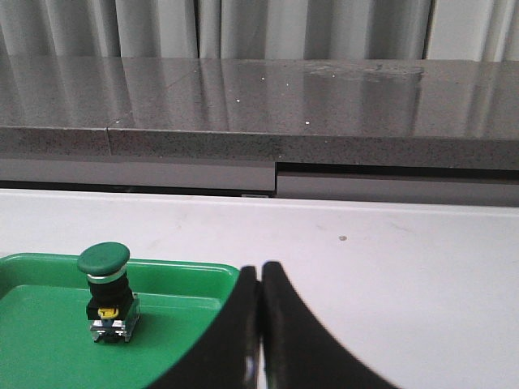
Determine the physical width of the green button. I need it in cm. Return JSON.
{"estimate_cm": 3.6}

